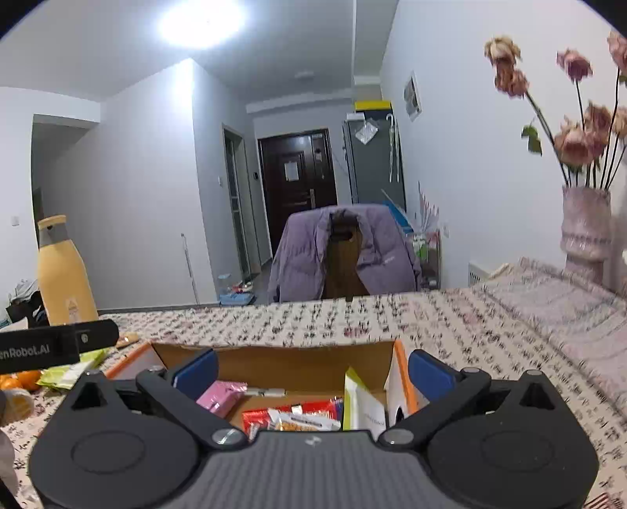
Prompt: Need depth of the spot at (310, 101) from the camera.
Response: 387.8cm

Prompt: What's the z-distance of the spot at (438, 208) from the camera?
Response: 180.5cm

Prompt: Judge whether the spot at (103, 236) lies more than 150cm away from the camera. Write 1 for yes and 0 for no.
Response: 1

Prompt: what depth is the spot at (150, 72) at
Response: 214.6cm

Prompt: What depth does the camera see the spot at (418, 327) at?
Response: 46.5cm

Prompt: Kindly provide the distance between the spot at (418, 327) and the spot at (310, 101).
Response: 446.2cm

